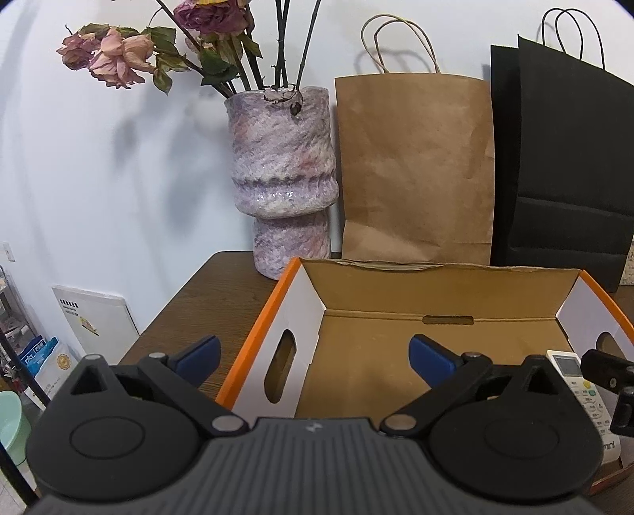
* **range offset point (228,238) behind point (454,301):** 22.7 cm.
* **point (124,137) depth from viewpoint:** 44.7 cm.
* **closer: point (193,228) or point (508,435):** Point (508,435).
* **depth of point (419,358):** 12.4 cm.
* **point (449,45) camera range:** 29.7 cm.
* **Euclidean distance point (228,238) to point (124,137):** 30.2 cm.
